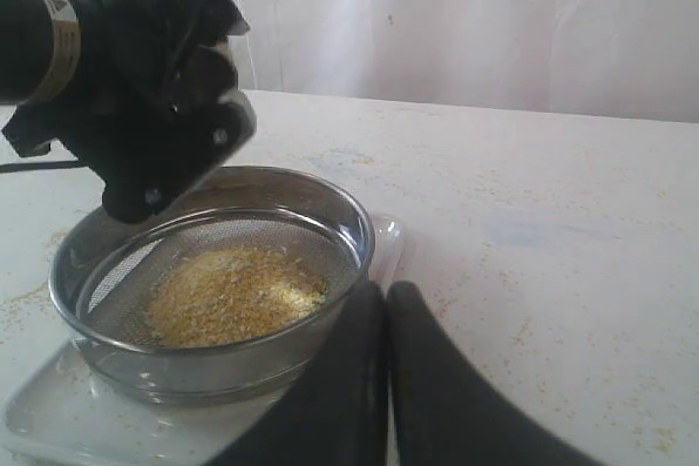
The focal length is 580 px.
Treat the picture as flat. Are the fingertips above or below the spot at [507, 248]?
Below.
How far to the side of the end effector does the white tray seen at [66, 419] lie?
17.2 cm to the left.
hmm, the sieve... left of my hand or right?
Left.
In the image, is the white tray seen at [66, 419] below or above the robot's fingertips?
Below.
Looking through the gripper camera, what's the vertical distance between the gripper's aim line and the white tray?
17.0 cm down.
